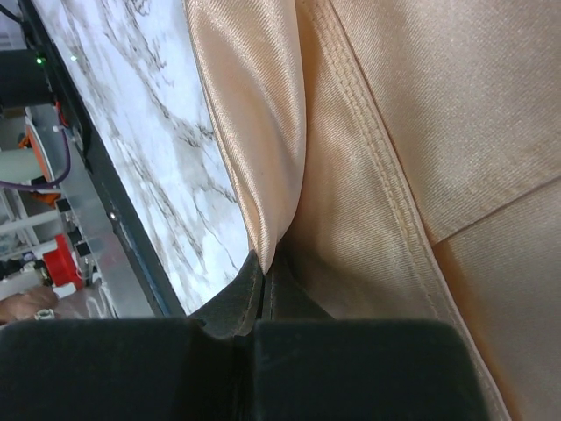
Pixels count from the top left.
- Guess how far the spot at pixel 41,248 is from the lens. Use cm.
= 187.0
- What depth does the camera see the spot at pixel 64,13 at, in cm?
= 30.5
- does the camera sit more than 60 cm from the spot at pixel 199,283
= No.
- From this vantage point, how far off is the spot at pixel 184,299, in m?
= 0.317
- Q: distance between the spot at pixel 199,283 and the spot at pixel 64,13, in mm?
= 271
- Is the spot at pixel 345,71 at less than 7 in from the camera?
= Yes.
